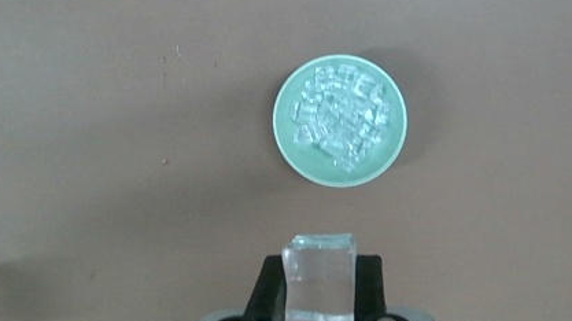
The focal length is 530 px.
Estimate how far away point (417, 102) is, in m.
0.582
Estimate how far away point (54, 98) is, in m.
0.586
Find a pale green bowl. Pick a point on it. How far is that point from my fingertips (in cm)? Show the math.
Where the fingertips would meet: at (322, 284), depth ≈ 16.4 cm
Pale green bowl: at (309, 161), depth ≈ 56.1 cm
Ahead = object depth − fingertip depth = 56.1 − 16.4 = 39.7 cm
Right of the fingertips ≈ -4.0 cm
Down from the fingertips ≈ 1.4 cm
Straight-line distance = √(ahead² + right² + down²) = √(39.7² + (-4.0)² + 1.4²) = 39.9 cm
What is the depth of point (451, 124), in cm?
58.5
